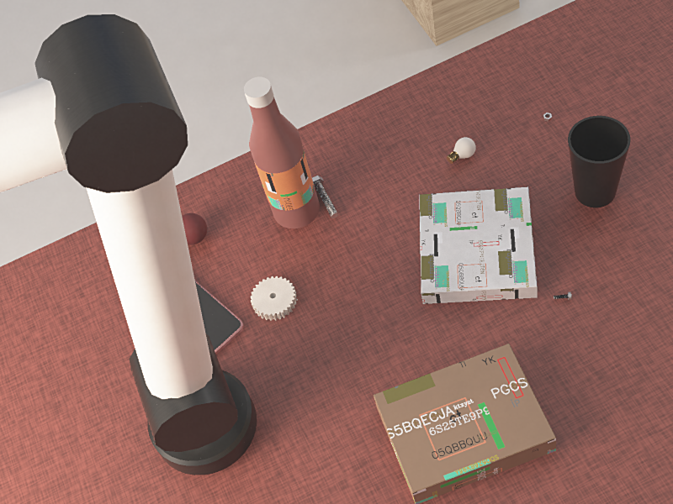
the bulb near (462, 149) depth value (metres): 1.36
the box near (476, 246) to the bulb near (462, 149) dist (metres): 0.15
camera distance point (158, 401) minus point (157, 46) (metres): -1.75
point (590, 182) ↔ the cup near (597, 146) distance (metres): 0.06
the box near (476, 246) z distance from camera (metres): 1.28
